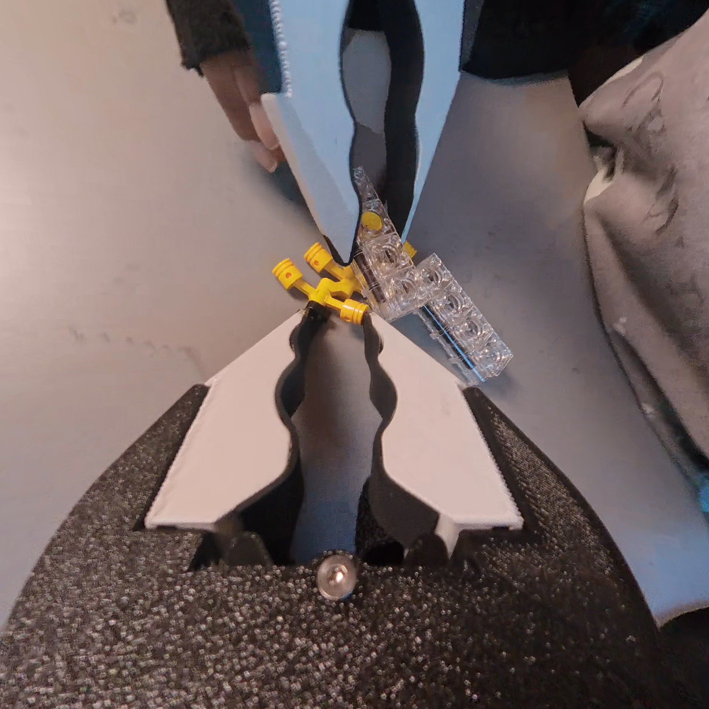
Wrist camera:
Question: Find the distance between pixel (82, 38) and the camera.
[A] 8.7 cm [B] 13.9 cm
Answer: [B]

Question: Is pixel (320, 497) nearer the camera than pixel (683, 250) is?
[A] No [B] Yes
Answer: [B]

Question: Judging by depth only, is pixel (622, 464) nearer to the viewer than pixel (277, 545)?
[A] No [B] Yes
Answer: [A]

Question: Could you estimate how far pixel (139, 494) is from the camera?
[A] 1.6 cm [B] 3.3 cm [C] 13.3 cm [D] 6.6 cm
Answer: [D]

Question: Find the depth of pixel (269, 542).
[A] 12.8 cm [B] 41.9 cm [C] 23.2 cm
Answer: [A]

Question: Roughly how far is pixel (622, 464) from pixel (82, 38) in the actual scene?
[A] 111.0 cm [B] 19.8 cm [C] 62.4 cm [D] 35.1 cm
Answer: [D]

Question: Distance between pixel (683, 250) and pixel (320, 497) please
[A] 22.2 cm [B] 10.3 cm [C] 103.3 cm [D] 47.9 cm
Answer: [A]

